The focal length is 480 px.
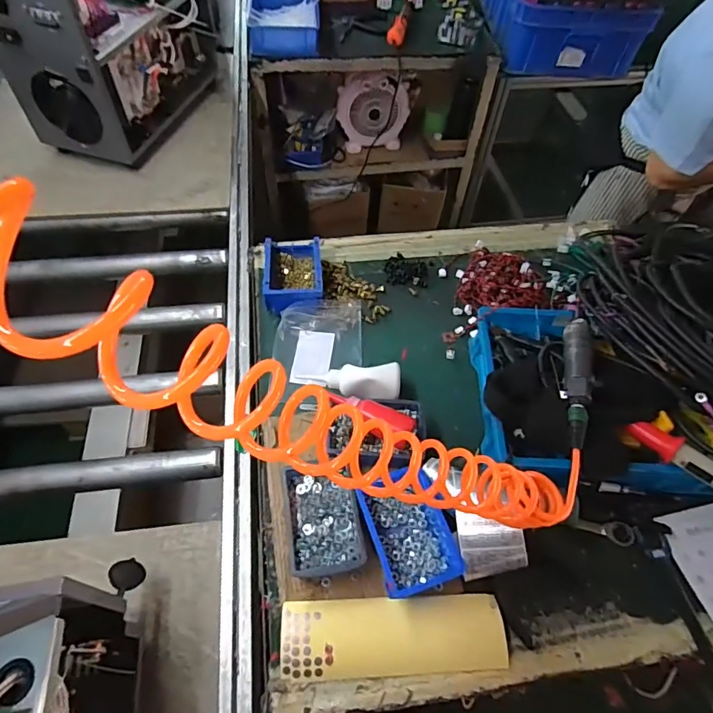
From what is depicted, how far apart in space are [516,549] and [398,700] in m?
0.222

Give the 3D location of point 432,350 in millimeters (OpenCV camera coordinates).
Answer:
(133, -11, 839)

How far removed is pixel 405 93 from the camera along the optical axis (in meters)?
1.651

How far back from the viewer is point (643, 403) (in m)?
0.674

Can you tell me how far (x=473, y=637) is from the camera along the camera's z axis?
1.907 ft

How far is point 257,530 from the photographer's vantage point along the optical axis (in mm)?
660

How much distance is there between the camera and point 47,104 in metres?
1.039

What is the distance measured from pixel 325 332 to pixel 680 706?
1.314 metres

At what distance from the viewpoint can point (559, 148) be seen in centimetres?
255.9

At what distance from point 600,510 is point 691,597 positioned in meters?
0.145

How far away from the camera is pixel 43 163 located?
1139 millimetres

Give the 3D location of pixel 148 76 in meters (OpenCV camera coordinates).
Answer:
(-0.470, -0.632, 1.075)

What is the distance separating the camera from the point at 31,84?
3.294 feet

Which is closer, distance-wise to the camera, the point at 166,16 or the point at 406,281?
the point at 406,281

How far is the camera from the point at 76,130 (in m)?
1.008

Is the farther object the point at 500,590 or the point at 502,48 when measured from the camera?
the point at 502,48

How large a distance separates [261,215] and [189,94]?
73.3 centimetres

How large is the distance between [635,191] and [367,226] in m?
1.142

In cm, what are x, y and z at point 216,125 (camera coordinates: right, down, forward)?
(-36.1, -59.4, 122.5)

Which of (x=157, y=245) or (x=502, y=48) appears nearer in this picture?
(x=157, y=245)

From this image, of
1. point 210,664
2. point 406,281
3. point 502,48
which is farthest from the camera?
point 502,48

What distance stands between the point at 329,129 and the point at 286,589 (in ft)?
5.359

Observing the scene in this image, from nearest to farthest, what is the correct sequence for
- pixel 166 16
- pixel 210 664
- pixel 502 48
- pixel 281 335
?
pixel 210 664
pixel 281 335
pixel 166 16
pixel 502 48
